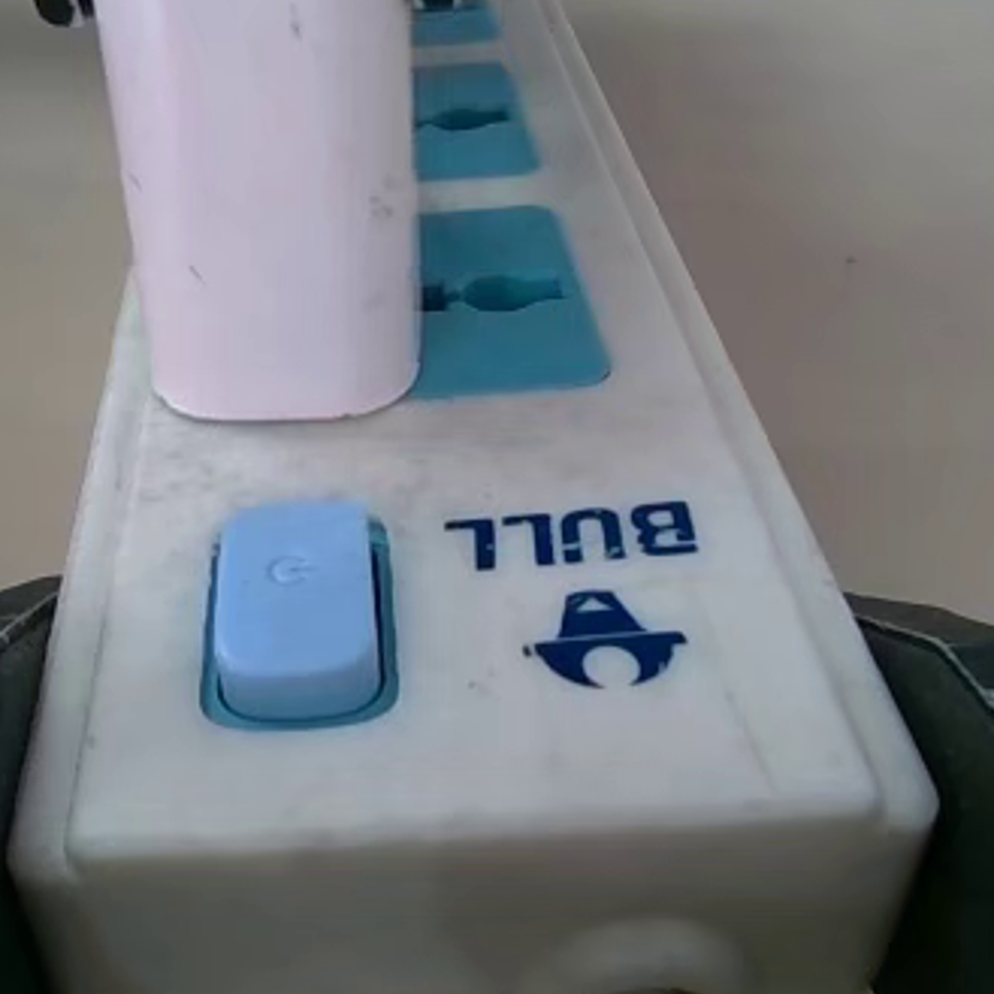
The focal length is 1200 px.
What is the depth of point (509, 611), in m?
0.080
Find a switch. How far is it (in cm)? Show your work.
Position in the image: (291, 635)
Opposite edges: (213, 611), (376, 611)
Span in pixels = 376 − 213 = 163 px
Real span ≈ 1.0 cm
Distance from the camera = focal length × real span ÷ span in pixels = 1200 × 1.0 ÷ 163 = 7.4 cm
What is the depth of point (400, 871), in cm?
6.9
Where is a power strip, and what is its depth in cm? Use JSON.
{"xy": [635, 771], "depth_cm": 7.0}
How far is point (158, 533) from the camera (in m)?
0.087
